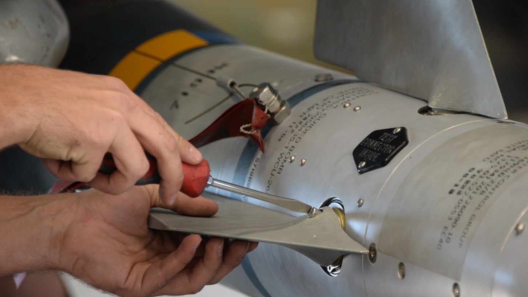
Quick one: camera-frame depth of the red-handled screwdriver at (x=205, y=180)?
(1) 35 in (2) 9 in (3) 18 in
(1)
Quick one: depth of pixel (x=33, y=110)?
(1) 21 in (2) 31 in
(2)
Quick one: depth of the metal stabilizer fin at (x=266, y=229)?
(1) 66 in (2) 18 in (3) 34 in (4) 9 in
(3)
